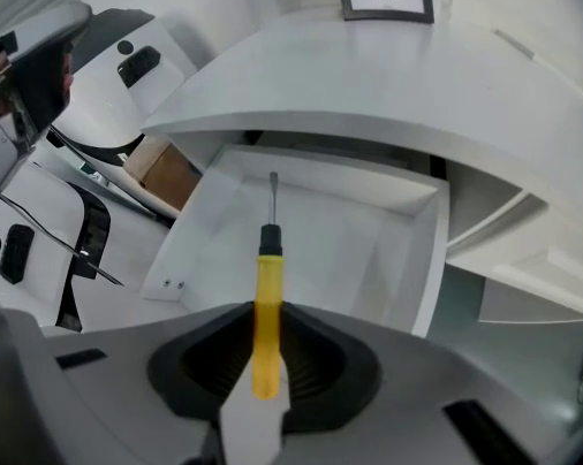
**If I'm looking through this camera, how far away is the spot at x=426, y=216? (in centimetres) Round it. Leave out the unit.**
19

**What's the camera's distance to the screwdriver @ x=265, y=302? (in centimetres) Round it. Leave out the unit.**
11

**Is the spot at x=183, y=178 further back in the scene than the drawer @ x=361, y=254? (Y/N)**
Y

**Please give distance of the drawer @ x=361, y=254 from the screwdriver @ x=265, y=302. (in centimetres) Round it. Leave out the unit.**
18

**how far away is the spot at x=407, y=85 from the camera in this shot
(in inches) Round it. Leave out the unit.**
3

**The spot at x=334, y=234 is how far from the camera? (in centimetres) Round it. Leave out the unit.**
26

